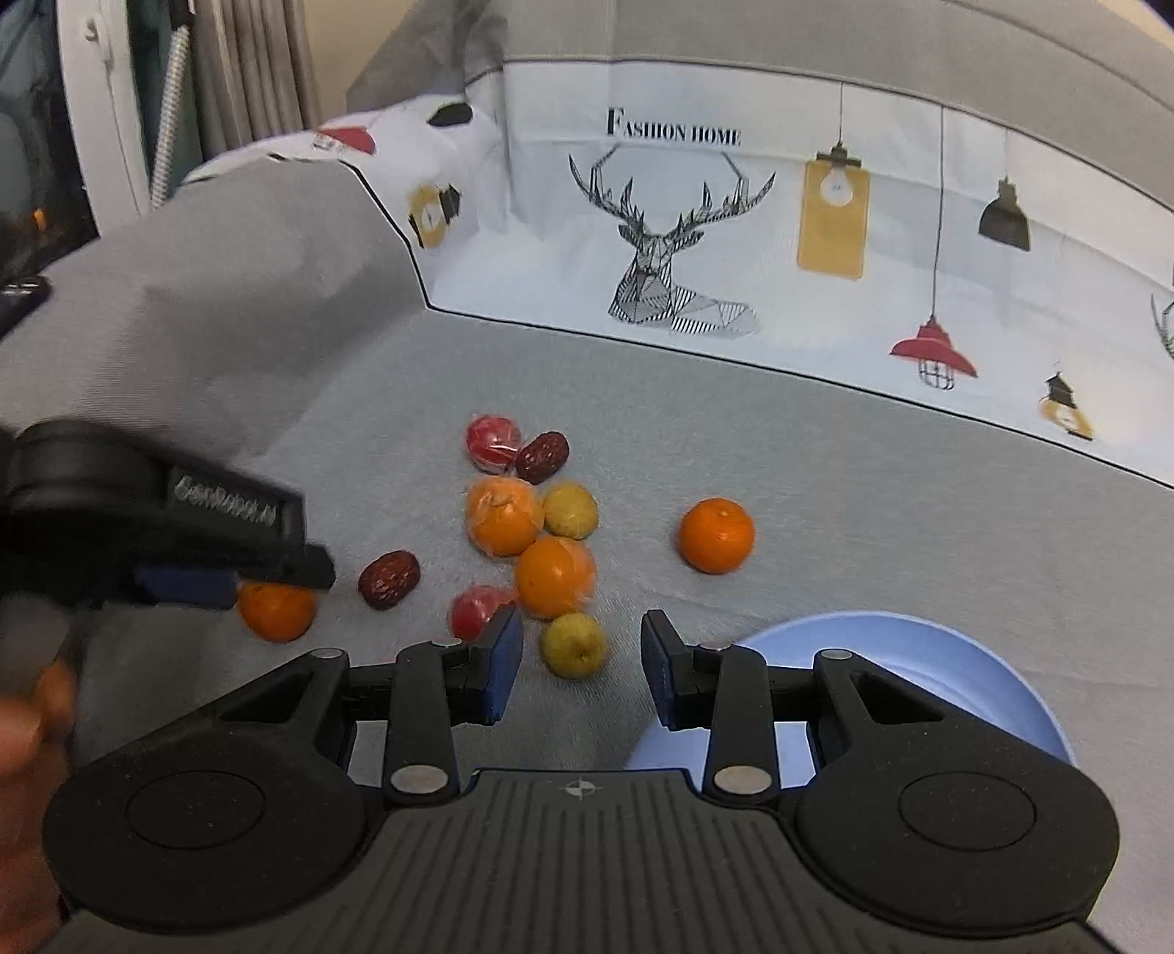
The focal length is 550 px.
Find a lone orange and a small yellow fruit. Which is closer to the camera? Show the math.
Lone orange: at (715, 533), depth ≈ 25.1 cm
Small yellow fruit: at (574, 643), depth ≈ 21.4 cm
Depths: 21.4 < 25.1
Closer: small yellow fruit
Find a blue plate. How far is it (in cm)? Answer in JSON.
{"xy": [880, 646], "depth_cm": 20.4}
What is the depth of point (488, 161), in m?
0.474
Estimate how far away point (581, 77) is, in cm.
41.9
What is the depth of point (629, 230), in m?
0.467
